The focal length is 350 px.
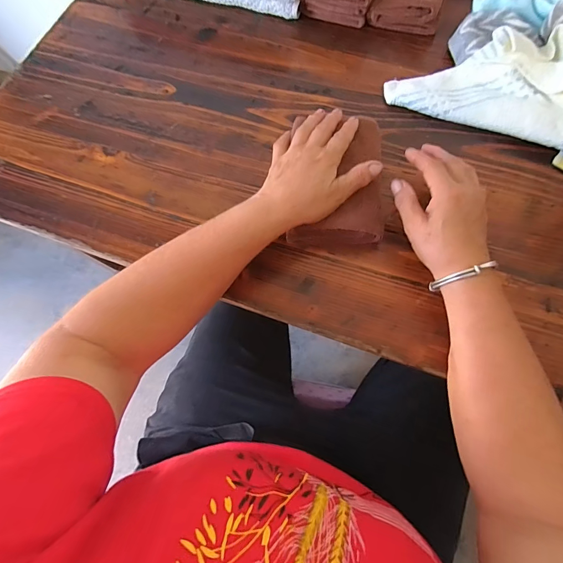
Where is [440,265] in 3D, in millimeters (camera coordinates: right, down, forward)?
(148, -16, 314)

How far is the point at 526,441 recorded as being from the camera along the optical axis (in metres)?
0.267

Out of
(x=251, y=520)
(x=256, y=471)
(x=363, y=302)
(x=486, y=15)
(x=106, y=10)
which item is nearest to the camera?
(x=251, y=520)

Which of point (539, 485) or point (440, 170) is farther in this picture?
point (440, 170)

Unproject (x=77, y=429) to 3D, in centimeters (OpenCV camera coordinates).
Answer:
(-12.8, 9.2, 24.2)

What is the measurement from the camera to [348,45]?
48.0cm

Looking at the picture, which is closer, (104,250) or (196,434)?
(104,250)

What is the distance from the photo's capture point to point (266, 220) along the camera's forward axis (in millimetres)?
332

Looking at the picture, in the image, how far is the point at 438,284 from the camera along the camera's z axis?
0.319 m

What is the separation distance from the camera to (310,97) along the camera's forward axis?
18.04 inches

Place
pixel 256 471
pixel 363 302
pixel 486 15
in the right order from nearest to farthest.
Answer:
pixel 256 471 < pixel 363 302 < pixel 486 15

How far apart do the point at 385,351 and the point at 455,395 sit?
72 mm

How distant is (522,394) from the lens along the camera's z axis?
274 millimetres

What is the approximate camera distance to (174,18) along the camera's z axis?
52.6 cm

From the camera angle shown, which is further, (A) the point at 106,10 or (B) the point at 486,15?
(A) the point at 106,10

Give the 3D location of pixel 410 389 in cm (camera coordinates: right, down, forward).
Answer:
(19.8, 16.2, 53.3)

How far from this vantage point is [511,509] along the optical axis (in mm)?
268

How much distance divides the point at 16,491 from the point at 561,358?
0.427m

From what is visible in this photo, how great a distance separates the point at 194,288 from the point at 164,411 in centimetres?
29.6

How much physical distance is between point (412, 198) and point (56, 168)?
43.8cm

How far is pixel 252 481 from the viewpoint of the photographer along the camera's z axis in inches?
10.60

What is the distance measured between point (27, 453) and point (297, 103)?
443mm

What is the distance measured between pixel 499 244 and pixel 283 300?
24.7cm
